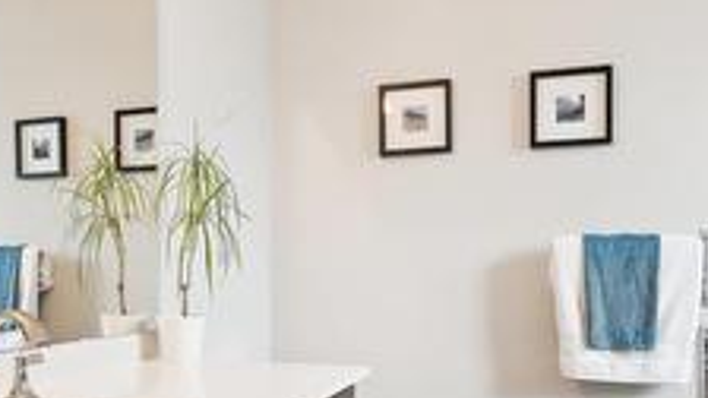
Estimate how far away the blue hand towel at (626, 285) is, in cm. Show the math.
Endpoints: (621, 232), (621, 353)
Actual size: about 39.8 cm
Apparent size = 353 - 232 = 121 px
Focal length: about 700 px
Distance from the camera = focal length * actual size / apparent size = 700 * 39.8 / 121 = 230.2 cm
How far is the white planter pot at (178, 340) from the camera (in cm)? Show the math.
Endpoints: (180, 315), (180, 365)
Actual size: about 14.0 cm
Apparent size = 365 - 315 = 50 px
Distance from the camera = focal length * actual size / apparent size = 700 * 14.0 / 50 = 196.0 cm
